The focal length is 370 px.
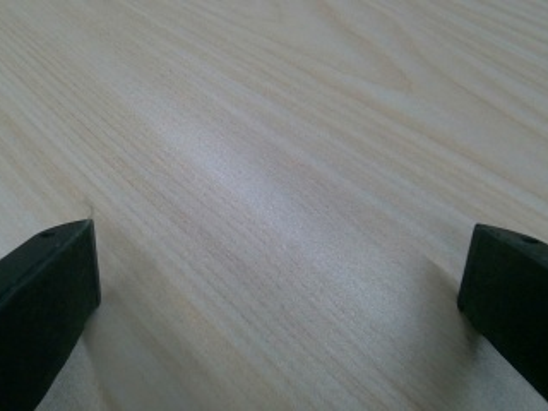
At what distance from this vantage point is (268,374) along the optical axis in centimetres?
9.0

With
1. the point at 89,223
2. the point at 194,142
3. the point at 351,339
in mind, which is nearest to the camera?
the point at 89,223

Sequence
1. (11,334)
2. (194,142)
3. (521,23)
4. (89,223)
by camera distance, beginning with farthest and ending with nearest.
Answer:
(521,23) > (194,142) > (89,223) > (11,334)

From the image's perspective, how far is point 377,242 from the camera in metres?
0.108

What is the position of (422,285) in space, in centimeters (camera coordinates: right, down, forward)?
(4.0, 2.1, 10.4)

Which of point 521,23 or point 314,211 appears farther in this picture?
point 521,23

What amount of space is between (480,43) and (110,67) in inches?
5.52

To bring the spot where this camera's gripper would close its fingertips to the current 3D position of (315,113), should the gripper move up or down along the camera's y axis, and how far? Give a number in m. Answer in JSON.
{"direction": "up", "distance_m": 0.038}

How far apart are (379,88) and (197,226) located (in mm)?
81

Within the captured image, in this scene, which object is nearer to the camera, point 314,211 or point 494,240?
point 494,240

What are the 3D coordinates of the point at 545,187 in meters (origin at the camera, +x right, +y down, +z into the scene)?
(0.083, -0.006, 0.121)

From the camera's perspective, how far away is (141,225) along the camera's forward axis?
105 millimetres

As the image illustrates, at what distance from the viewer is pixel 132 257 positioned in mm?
100

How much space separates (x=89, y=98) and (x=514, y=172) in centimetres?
14.1

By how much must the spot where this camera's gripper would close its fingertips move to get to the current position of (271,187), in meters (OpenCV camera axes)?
(0.000, -0.012, 0.001)

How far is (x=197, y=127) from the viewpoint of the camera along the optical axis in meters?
0.122

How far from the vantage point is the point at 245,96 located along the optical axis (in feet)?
0.423

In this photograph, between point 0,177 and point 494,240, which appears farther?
point 0,177

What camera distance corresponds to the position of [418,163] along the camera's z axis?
0.399ft

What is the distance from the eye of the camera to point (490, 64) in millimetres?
144

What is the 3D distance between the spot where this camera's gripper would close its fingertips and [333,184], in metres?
0.023

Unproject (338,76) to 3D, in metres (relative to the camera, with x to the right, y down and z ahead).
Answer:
(0.023, -0.047, 0.136)

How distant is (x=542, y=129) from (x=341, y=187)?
0.073 metres

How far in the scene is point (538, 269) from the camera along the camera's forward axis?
6.8cm

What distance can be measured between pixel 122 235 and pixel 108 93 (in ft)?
0.181

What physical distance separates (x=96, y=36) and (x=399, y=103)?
0.380 ft

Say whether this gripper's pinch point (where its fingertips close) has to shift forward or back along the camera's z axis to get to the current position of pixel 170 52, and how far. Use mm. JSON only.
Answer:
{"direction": "forward", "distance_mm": 24}
